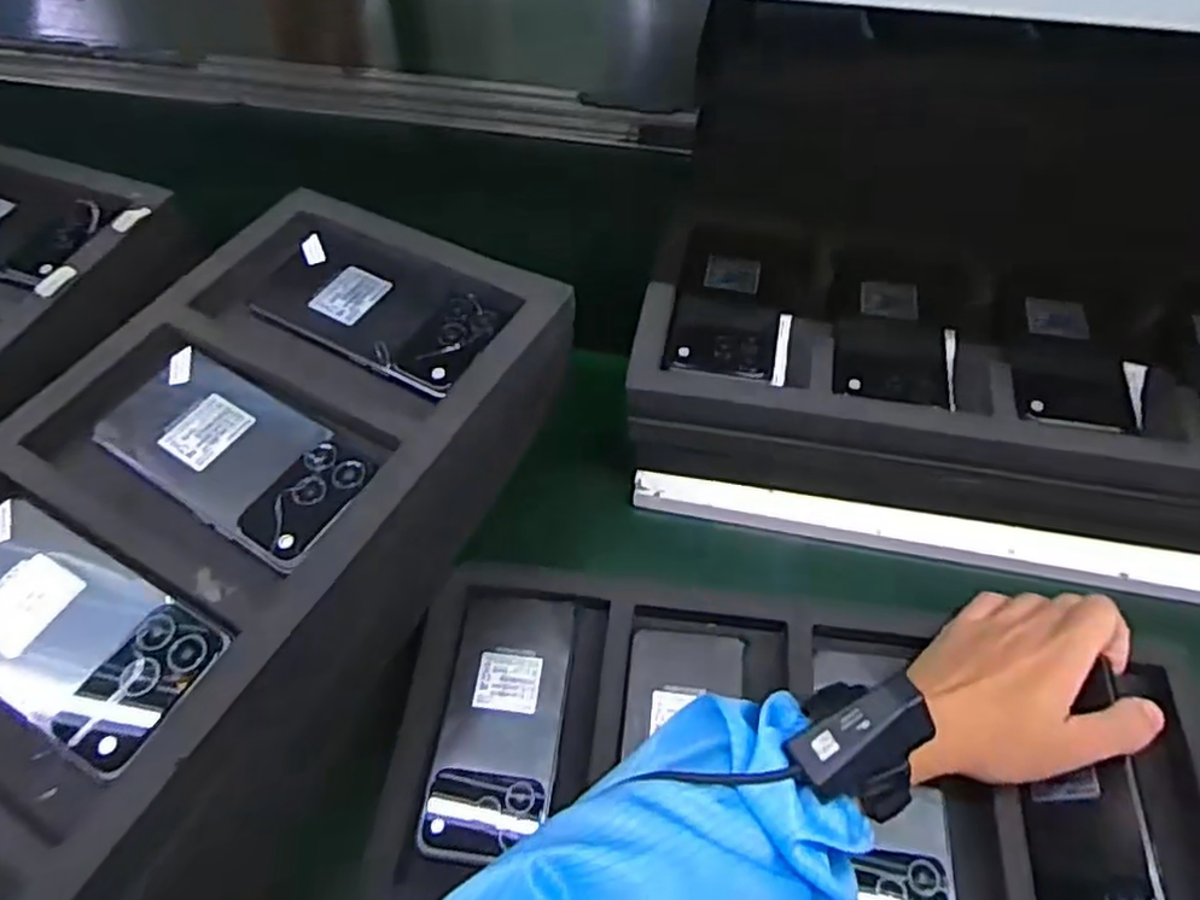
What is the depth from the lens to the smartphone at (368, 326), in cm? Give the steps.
Edges: (285, 261), (480, 352)
True span across the view ≈ 12.9 cm
Apparent span = √((480 − 285)² + (352 − 261)²) = 215 px
Focal length ≈ 760 px
Depth = focal length × true span / apparent span = 760 × 12.9 / 215 = 45.6 cm
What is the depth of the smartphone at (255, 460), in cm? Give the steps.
Edges: (139, 387), (338, 517)
True span across the view ≈ 12.6 cm
Apparent span = √((338 − 139)² + (517 − 387)²) = 238 px
Depth = focal length × true span / apparent span = 760 × 12.6 / 238 = 40.2 cm
